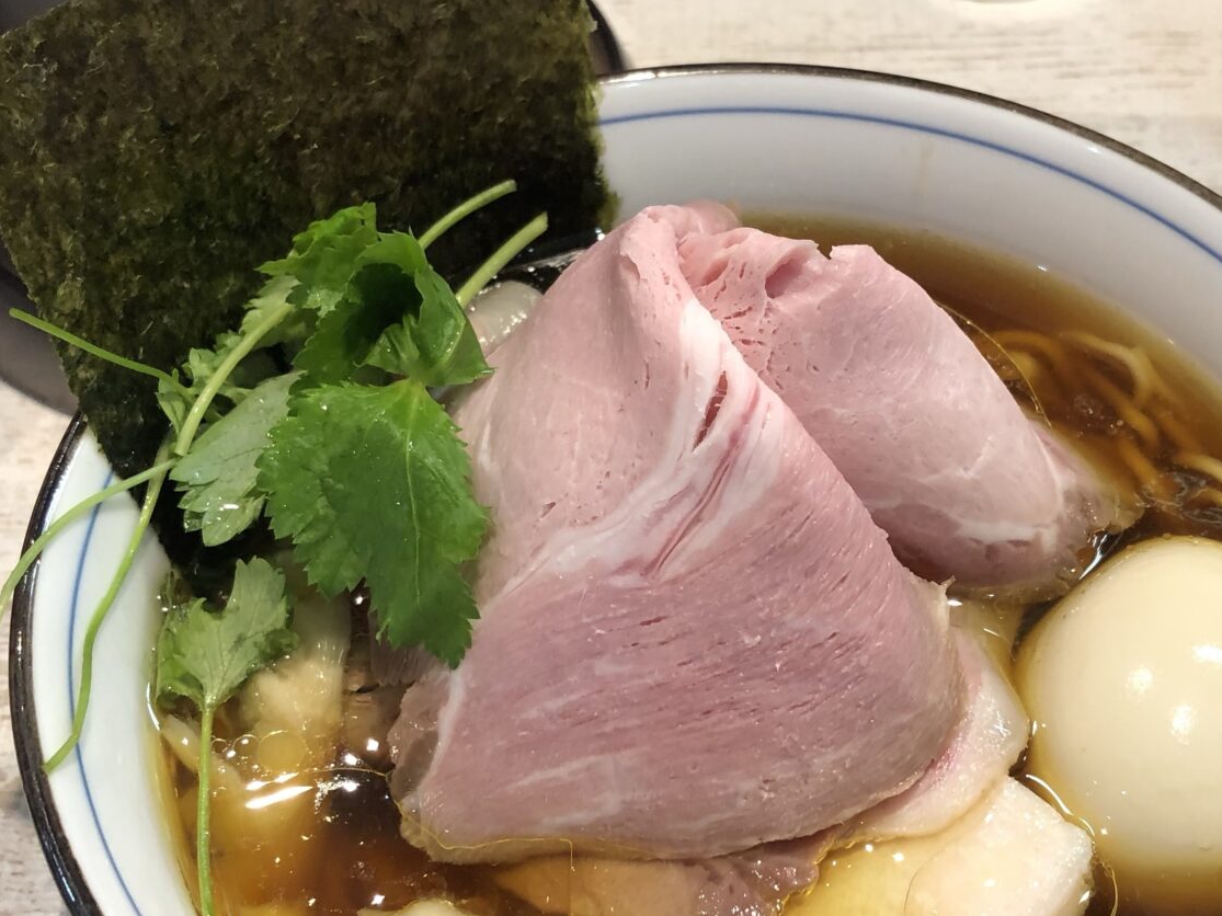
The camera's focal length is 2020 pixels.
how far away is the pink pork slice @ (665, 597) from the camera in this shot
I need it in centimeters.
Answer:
26.1 centimeters
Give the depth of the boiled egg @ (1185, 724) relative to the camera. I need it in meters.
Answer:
0.287 meters
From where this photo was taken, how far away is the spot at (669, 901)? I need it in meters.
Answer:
0.278 meters
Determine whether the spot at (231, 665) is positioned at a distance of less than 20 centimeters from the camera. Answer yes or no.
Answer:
no
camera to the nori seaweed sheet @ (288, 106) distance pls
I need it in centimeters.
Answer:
27.3 centimeters
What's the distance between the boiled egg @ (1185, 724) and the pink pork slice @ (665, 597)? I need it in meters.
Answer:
0.079 meters
